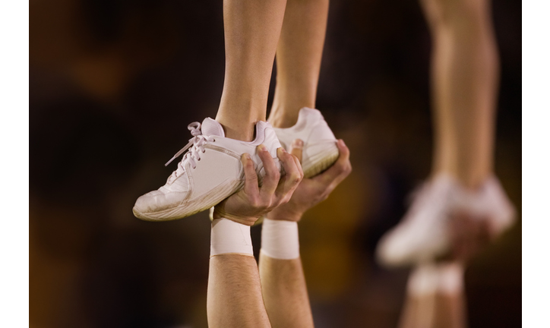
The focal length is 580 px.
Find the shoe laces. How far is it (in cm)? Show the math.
Pixel: (192, 151)
Opposite edges: (169, 182), (200, 123)
Size in pixels = sqrt((200 - 169)**2 + (182 - 123)**2) = 67 px
Real size ~ 9.6 cm
Distance from the camera = focal length * real size / size in pixels = 580 * 9.6 / 67 = 83.1 cm
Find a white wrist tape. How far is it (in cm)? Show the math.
Pixel: (230, 238)
Opposite edges: (210, 231), (251, 244)
Size in pixels = sqrt((251 - 210)**2 + (244 - 231)**2) = 43 px
Real size ~ 6.3 cm
Distance from the camera = focal length * real size / size in pixels = 580 * 6.3 / 43 = 85.0 cm
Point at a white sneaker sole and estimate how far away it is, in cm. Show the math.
Pixel: (194, 203)
Opposite edges: (138, 218), (244, 184)
Size in pixels = sqrt((244 - 138)**2 + (218 - 184)**2) = 111 px
Real size ~ 15.8 cm
Distance from the camera = focal length * real size / size in pixels = 580 * 15.8 / 111 = 82.6 cm
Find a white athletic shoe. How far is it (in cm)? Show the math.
Pixel: (206, 172)
Opposite edges: (139, 218), (270, 125)
Size in pixels = sqrt((270 - 139)**2 + (218 - 125)**2) = 161 px
Real size ~ 22.7 cm
Distance from the camera = focal length * real size / size in pixels = 580 * 22.7 / 161 = 81.8 cm
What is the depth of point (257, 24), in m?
0.803
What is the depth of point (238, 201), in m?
0.833
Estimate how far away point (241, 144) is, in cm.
81.2
